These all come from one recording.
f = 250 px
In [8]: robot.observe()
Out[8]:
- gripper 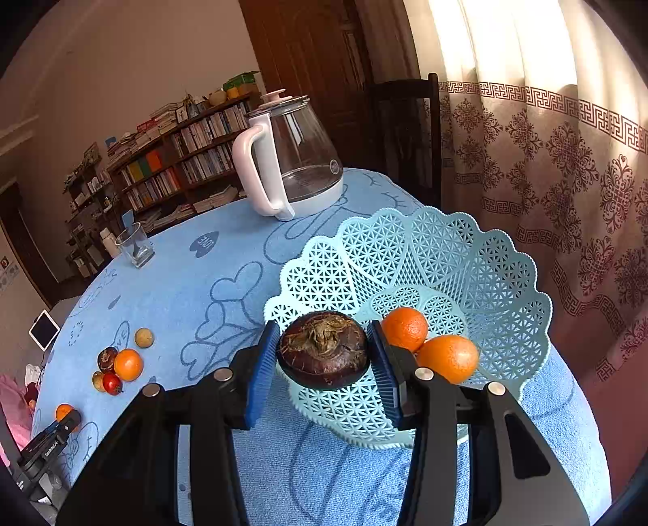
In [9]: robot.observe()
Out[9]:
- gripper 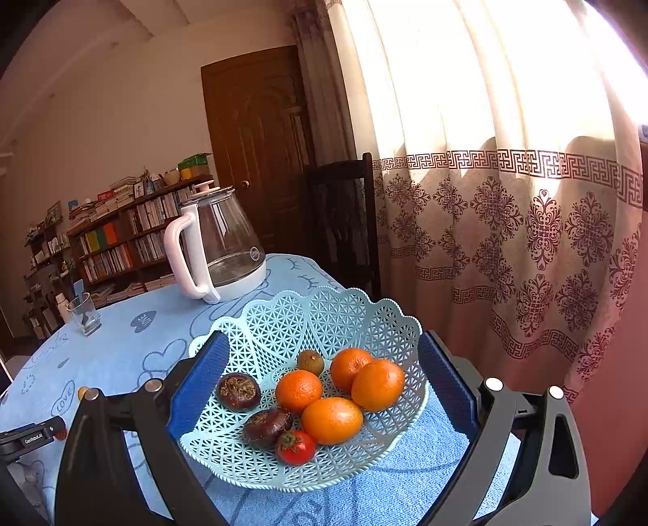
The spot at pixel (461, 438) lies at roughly 5.0 in from the camera.
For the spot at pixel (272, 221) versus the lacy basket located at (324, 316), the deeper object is the spot at pixel (272, 221).
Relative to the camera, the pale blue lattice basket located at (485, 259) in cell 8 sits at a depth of 7.5 in.
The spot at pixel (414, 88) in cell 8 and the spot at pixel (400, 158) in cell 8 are 15.2 in apart.
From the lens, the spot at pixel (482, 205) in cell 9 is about 21.9 in away.
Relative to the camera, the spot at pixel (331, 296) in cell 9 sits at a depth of 10.6 in.
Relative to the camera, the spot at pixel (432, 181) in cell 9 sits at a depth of 28.2 in.
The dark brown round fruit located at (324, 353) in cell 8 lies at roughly 4.0 in from the camera.
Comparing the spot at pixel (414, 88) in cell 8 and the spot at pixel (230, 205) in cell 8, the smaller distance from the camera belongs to the spot at pixel (230, 205) in cell 8.
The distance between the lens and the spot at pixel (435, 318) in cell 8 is 7.7 in.
